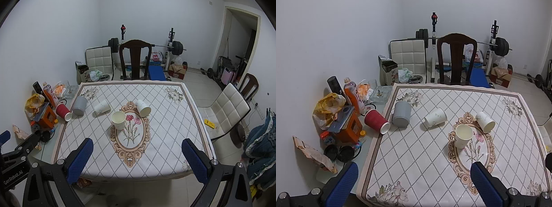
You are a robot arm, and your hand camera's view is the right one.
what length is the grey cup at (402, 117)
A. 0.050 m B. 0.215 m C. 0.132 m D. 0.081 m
C
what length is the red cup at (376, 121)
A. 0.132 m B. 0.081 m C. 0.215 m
A
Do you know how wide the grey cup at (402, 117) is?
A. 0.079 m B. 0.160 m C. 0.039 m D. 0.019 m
A
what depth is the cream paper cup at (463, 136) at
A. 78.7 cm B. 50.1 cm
B
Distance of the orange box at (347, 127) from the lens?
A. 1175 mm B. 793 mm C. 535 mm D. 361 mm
C
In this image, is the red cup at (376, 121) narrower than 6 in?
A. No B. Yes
B
